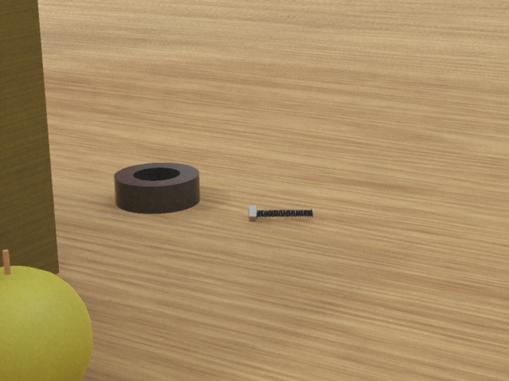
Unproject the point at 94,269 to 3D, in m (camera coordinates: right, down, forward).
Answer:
(-0.091, 0.045, 0.601)

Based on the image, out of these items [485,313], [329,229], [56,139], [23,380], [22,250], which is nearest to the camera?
[23,380]

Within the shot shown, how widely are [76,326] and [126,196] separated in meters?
0.275

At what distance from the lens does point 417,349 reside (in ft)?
1.622

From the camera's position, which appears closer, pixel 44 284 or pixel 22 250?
pixel 44 284

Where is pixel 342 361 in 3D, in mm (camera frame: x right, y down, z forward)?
(40, 79, 484)

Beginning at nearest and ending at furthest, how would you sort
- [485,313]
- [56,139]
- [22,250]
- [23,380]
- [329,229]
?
[23,380]
[485,313]
[22,250]
[329,229]
[56,139]

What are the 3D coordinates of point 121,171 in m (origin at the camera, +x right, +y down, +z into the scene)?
(-0.092, -0.013, 0.725)

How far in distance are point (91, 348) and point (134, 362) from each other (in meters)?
0.050

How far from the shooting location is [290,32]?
56.13 inches

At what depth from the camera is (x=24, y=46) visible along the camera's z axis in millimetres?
548

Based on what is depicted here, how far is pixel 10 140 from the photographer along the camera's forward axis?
21.66 inches

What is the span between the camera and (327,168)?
0.790 meters

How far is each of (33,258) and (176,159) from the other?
0.261 meters

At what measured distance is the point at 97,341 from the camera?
509 mm

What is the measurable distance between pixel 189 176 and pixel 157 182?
24mm

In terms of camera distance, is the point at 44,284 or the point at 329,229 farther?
the point at 329,229

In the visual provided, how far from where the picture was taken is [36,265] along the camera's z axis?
1.905ft

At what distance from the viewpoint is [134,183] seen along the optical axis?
69.5 cm

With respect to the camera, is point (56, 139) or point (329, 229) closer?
point (329, 229)

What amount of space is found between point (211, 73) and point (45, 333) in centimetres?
76.7

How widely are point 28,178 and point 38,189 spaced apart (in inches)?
0.41

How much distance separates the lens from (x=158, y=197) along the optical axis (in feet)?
2.267
